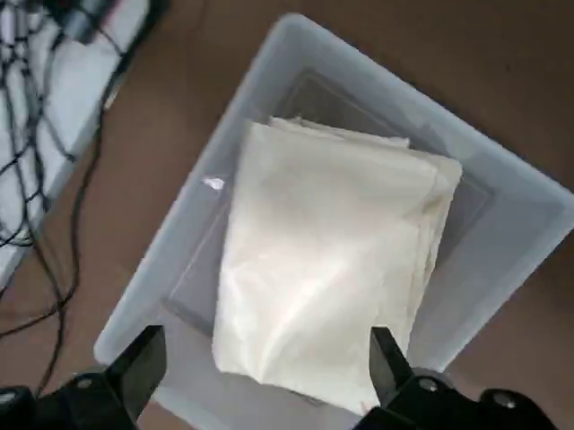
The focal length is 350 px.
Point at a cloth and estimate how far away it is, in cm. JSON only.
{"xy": [337, 217], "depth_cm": 28.2}
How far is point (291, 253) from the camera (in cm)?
29.3
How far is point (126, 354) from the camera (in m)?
0.12
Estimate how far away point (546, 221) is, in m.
0.25
